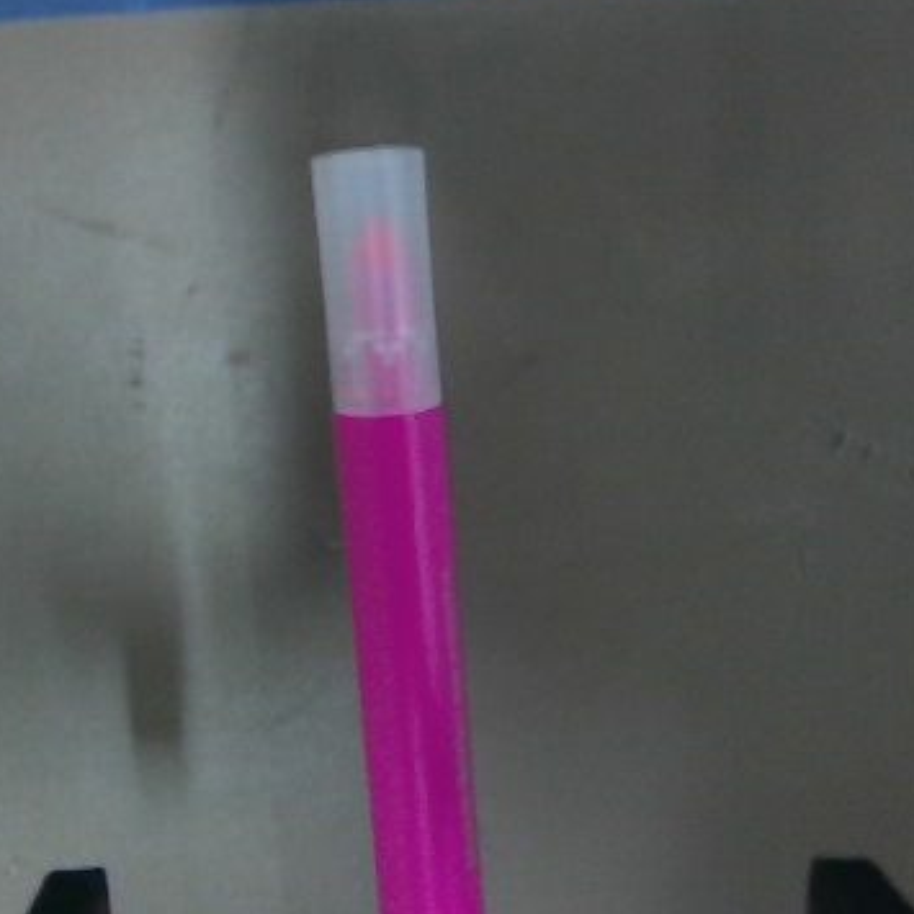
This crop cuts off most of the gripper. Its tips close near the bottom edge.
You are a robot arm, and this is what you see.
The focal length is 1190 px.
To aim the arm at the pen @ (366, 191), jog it 1 cm to the left and 9 cm up.
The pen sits 16 cm from the camera.
